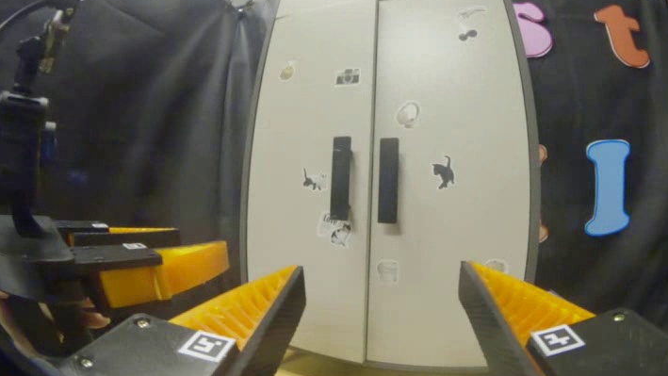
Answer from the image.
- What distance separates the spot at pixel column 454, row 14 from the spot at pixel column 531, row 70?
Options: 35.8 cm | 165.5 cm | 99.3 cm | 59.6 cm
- 35.8 cm
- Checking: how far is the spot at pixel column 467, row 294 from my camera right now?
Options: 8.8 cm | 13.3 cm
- 13.3 cm
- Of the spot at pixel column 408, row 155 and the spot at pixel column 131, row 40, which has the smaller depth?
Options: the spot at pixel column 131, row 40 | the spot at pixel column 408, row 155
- the spot at pixel column 408, row 155
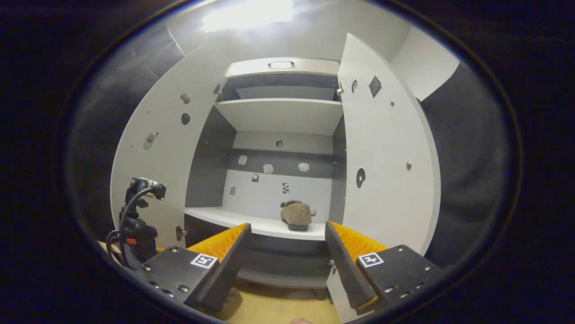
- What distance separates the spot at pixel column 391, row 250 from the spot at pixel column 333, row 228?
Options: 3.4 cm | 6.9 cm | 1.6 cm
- 6.9 cm
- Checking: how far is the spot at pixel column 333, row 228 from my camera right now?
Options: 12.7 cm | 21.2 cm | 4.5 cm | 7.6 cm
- 12.7 cm
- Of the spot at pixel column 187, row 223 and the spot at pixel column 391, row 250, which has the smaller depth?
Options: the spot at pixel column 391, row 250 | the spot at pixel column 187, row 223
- the spot at pixel column 391, row 250
